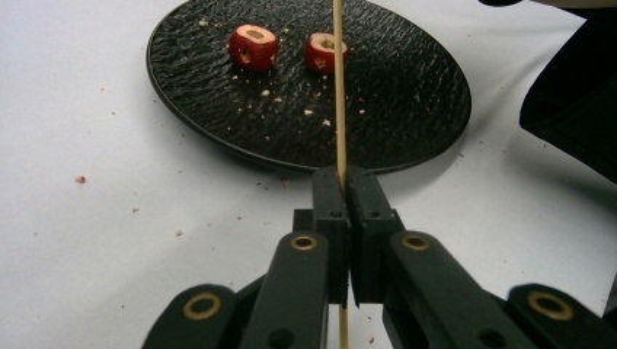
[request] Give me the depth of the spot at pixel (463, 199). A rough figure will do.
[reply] 7 inches
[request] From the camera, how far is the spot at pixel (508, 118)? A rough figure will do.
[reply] 9 inches
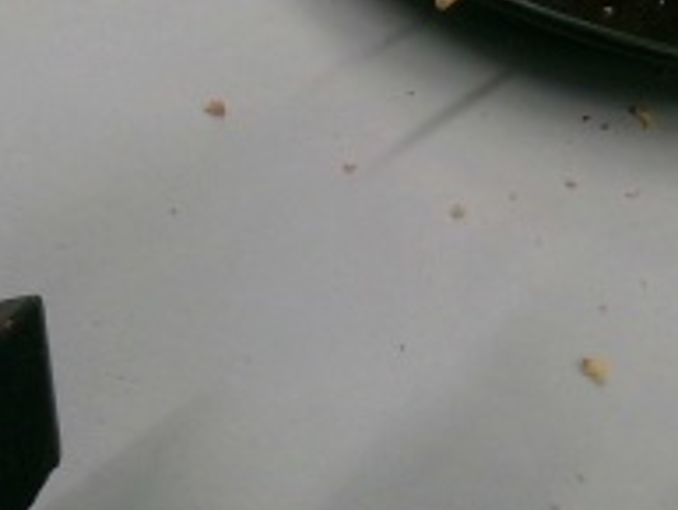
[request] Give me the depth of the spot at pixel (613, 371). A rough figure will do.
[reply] 5 inches
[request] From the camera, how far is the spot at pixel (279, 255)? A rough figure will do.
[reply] 6 inches
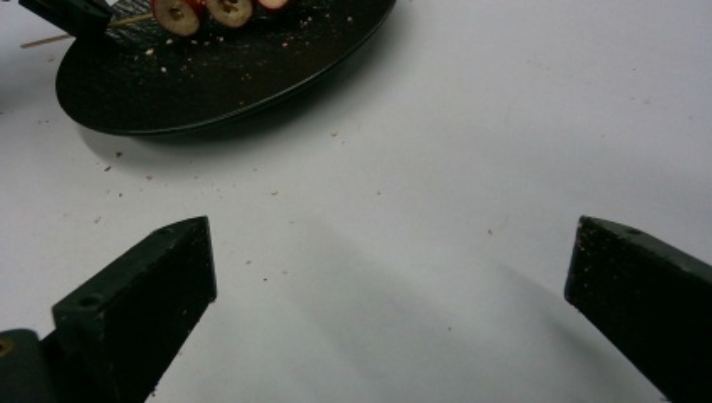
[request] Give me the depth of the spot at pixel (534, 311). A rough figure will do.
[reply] 4 inches
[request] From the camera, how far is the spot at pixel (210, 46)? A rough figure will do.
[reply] 9 inches
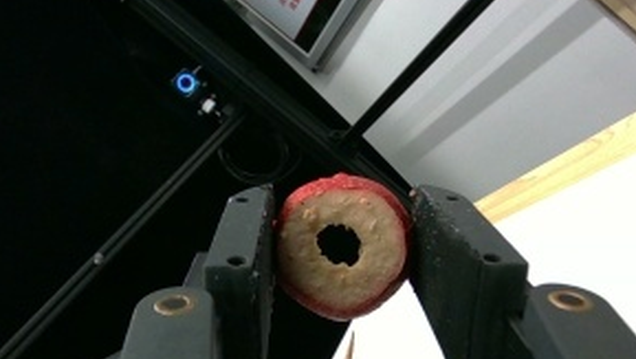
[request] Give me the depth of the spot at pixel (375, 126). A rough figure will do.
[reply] 73 inches
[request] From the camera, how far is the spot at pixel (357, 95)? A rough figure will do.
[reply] 69 inches
